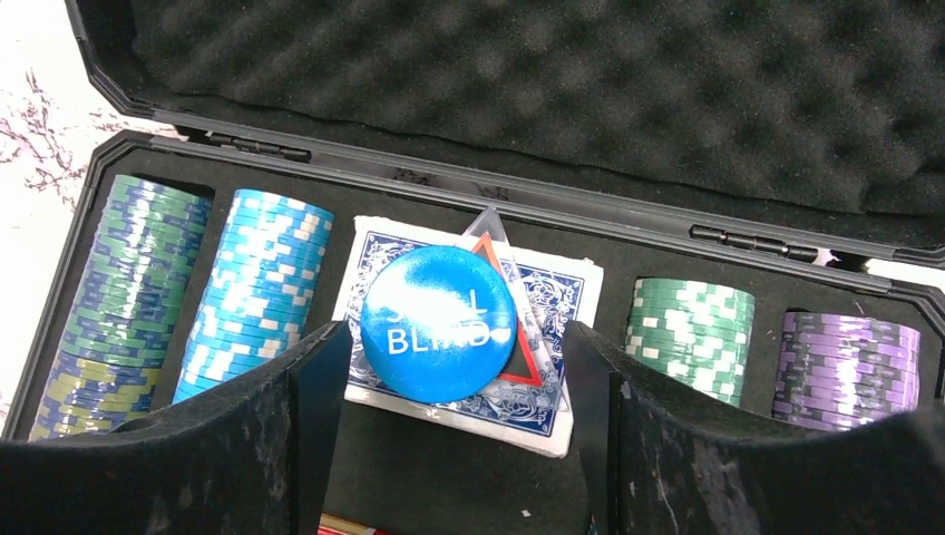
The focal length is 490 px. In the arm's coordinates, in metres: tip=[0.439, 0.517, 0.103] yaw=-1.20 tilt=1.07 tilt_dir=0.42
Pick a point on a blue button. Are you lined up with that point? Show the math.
Blue button: at (438, 309)
Where the gripper would land, going straight down: (458, 331)
Gap right in the image ≈ -0.006 m
Gap up in the image ≈ 0.007 m
Image right, in the arm's axes = (cos(yaw), sin(yaw)) = (cos(-1.20), sin(-1.20)) = (0.362, -0.932)
Image up, in the arm's axes = (-sin(yaw), cos(yaw)) = (0.932, 0.362)
Move = gap right × image right + gap up × image up = -0.006 × (0.362, -0.932) + 0.007 × (0.932, 0.362) = (0.004, 0.008) m
Goal = tip + move = (0.439, 0.517) + (0.004, 0.008) = (0.443, 0.525) m
Length of the move = √(0.004² + 0.008²) = 0.009 m
Lined up (within 0.02 m)? 0.009 < 0.02, so yes
